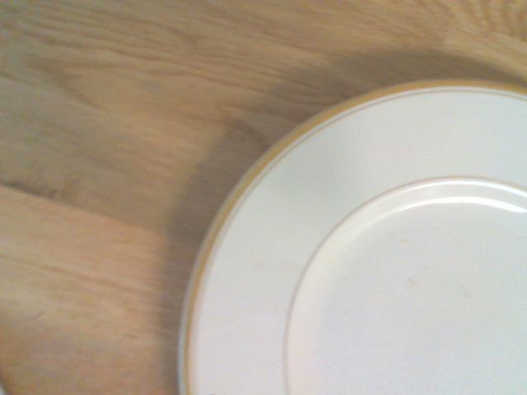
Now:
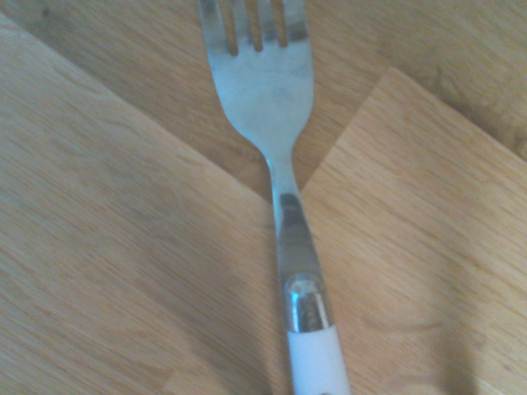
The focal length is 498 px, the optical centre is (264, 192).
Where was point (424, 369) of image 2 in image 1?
[35, 347]
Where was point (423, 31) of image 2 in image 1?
out of view
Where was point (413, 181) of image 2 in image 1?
out of view
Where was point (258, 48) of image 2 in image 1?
out of view
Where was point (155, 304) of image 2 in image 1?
out of view
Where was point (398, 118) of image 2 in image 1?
out of view
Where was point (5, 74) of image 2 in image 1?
out of view
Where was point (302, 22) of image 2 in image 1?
out of view
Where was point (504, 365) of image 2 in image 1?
[85, 329]
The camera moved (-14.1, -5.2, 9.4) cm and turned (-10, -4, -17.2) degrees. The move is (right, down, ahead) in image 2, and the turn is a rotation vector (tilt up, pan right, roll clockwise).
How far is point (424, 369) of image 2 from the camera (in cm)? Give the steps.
Match in image 1: (35, 347)
Lens distortion: small
With the camera's turn undone = (35, 347) rotated by (10, 4, 17.2) degrees = (60, 189)
Shift in x = 60 − 424 = -364 px
Pixels from centre = 60 − 264 = -204 px
Depth = (focal length × move right − pixels from centre × move ahead) ÷ shift = (498 × (-14.1) − (-204) × 9.4) ÷ (-364) = (-7021.8 − (-1917.6)) ÷ (-364) = -5104.2 ÷ (-364) = 14.0 cm
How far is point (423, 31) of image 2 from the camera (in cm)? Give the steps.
Match in image 1: out of view, so can't triangulate
Depth ≈ 13.6 cm
